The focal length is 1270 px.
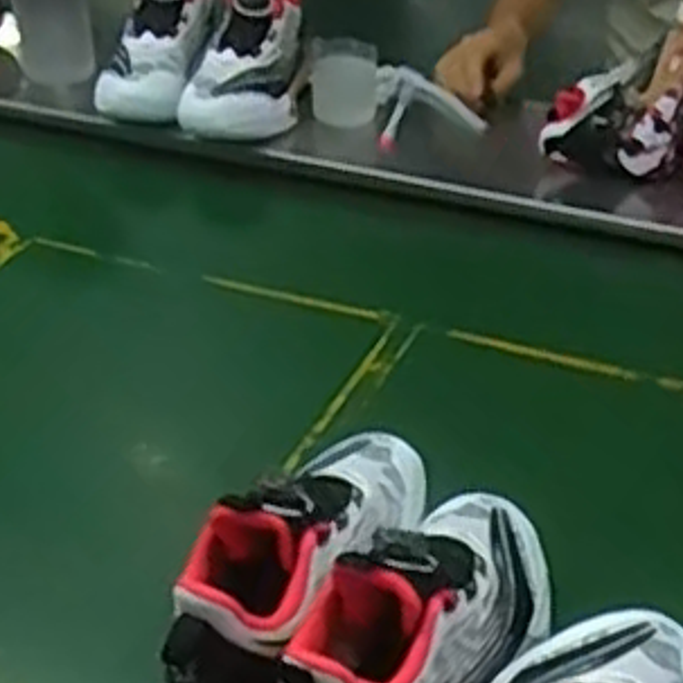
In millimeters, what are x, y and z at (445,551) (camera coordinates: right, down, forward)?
(57, 114, 687)

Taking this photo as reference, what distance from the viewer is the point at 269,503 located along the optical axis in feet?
2.194

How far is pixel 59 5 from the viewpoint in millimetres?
1335

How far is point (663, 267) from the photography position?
1.142 metres

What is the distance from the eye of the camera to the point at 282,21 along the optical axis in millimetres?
1284

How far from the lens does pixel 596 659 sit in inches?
24.37

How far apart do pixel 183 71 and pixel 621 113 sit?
434 millimetres

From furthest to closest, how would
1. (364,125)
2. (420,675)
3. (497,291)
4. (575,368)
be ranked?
(364,125) → (497,291) → (575,368) → (420,675)

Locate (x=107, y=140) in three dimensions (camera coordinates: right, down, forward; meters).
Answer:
(-0.229, -0.195, 1.269)

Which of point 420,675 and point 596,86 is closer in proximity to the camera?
point 420,675

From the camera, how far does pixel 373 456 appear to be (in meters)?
0.777

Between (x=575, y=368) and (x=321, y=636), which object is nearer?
(x=321, y=636)

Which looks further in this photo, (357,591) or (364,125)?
(364,125)

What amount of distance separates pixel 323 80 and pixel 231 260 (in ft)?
0.738

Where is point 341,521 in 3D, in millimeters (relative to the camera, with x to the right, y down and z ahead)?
(0, 99, 694)

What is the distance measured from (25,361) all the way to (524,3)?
74.5cm

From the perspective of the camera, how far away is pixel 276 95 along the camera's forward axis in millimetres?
1256

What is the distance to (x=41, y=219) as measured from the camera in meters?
1.244

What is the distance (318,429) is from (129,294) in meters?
0.233

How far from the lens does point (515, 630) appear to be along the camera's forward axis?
67.9 cm

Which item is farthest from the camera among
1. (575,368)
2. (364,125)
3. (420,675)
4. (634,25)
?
(634,25)

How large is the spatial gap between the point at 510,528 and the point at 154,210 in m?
0.612

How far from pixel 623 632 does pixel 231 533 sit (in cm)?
20.9
